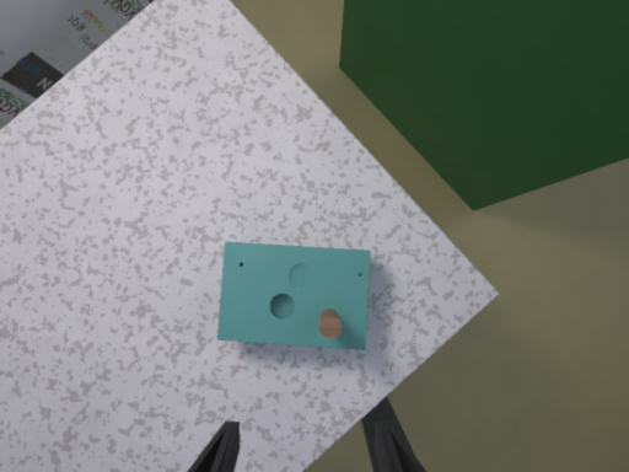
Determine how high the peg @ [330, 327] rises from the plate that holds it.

5.9 cm.

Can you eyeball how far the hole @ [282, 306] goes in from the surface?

1.6 cm.

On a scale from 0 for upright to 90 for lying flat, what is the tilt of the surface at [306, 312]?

90 deg.

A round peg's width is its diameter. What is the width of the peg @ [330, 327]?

2.2 cm.

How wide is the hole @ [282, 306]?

3.0 cm.

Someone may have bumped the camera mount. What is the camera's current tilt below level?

86 deg.

